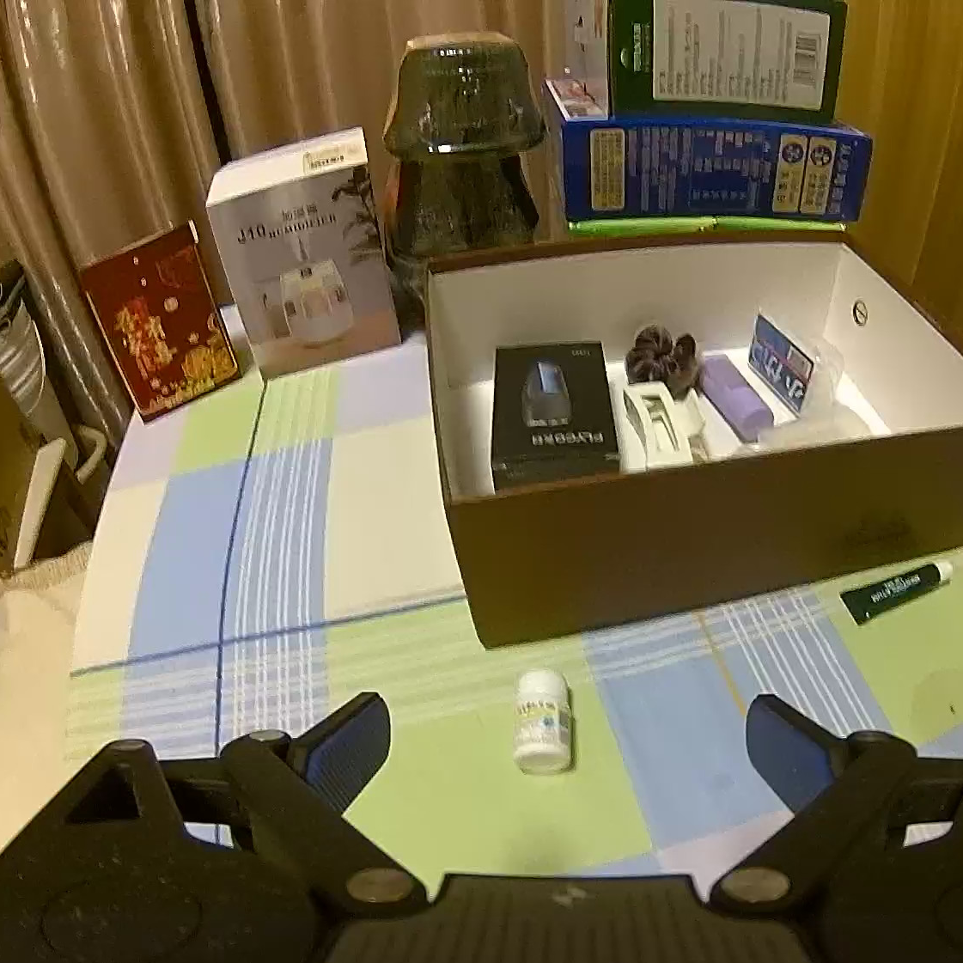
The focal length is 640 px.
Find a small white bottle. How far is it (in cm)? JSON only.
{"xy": [544, 720], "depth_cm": 29.9}
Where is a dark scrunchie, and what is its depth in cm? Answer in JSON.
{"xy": [661, 350], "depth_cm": 48.5}
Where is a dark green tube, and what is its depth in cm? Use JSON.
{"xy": [896, 591], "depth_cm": 36.0}
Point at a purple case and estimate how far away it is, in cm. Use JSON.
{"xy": [737, 398], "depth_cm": 45.0}
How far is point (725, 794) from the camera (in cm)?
29.7
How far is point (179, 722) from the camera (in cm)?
32.2
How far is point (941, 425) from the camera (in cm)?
39.8
